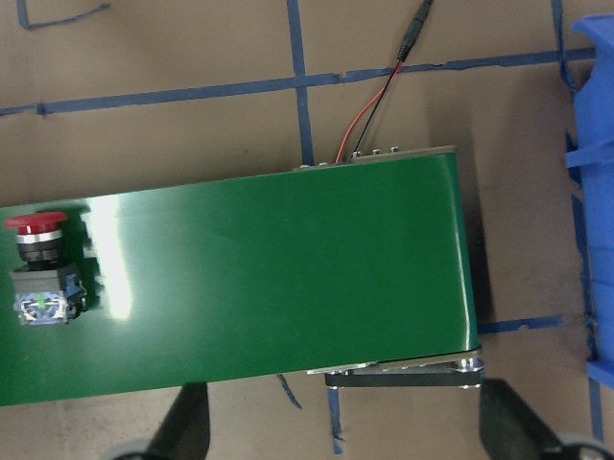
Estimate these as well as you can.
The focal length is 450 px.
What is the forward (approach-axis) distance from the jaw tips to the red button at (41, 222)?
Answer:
17.2 cm
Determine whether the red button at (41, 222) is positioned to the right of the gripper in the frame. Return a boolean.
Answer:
false
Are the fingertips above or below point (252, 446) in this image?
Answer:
above
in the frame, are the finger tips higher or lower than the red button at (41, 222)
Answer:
lower
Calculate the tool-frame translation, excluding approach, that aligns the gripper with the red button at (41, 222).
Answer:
20.8 cm to the left, then 4.4 cm up
